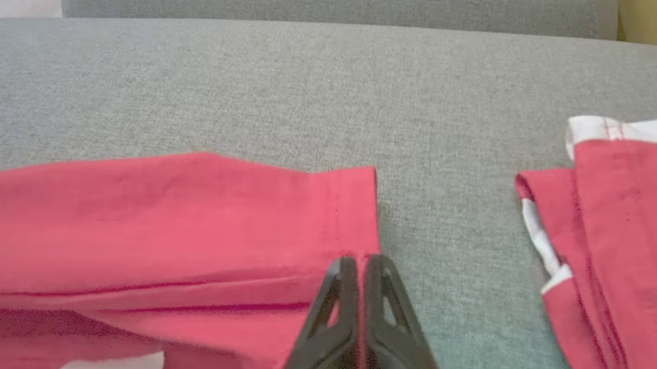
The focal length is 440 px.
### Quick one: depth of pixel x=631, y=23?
Approximately 432 mm.

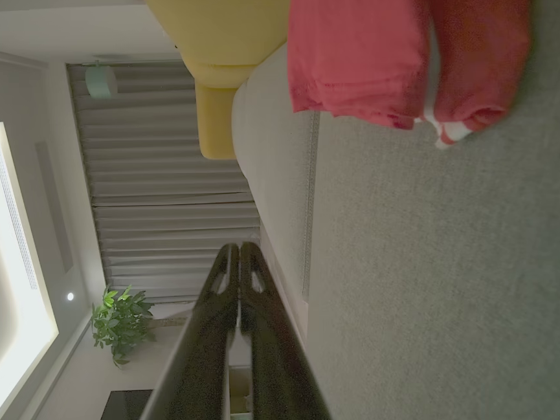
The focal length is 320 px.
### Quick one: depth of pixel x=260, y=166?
Approximately 907 mm.

